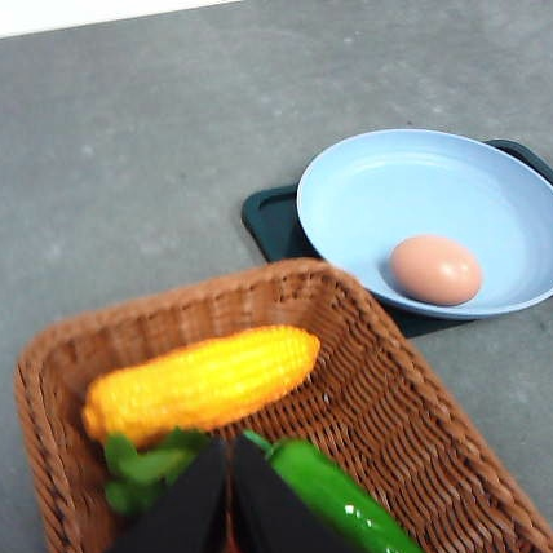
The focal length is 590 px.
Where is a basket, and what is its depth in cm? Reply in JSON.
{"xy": [394, 402], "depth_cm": 31.4}
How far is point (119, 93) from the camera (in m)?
0.58
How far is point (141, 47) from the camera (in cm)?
63.8
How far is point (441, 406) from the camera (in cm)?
29.1
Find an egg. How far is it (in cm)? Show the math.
Position in the image: (436, 270)
Opposite edges: (389, 257), (481, 283)
Apparent size = √((481 - 389)² + (283 - 257)²) = 96 px
True size ≈ 6.2 cm
Depth = focal length · true size / apparent size = 590 · 6.2 / 96 = 38.1 cm
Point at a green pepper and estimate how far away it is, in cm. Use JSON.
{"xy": [349, 511], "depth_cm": 27.7}
